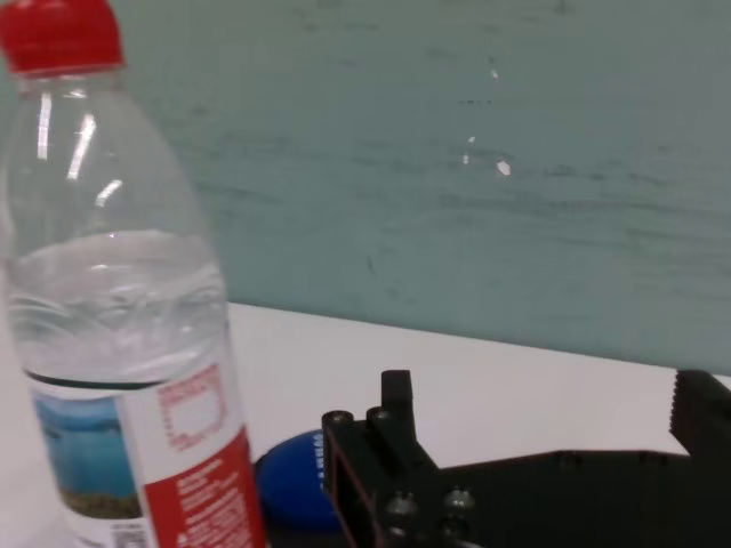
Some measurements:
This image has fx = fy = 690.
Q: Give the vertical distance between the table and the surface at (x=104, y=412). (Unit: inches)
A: 4.7 inches.
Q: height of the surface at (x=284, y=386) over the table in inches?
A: 0.0 inches.
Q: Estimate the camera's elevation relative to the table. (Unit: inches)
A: 8.6 inches.
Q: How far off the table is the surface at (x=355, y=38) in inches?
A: 8.1 inches.
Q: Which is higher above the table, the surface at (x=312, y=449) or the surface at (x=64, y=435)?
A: The surface at (x=64, y=435).
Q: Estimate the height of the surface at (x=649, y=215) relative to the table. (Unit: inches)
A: 3.8 inches.
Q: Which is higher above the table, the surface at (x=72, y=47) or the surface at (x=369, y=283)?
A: The surface at (x=72, y=47).
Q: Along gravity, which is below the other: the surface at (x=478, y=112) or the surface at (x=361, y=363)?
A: The surface at (x=361, y=363).
